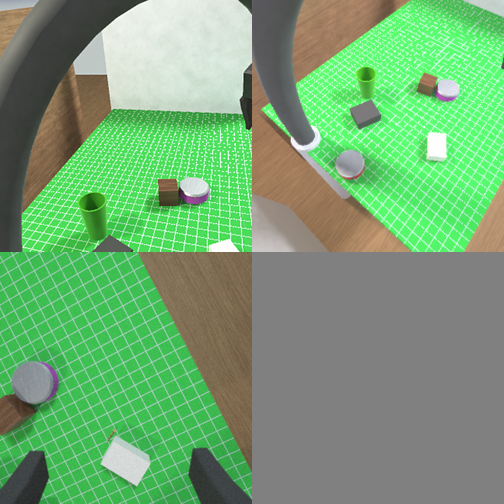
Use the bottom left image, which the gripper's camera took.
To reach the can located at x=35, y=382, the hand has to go left.
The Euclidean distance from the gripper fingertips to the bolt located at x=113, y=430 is 27.6 centimetres.
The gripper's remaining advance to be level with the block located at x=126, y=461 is 18.7 centimetres.
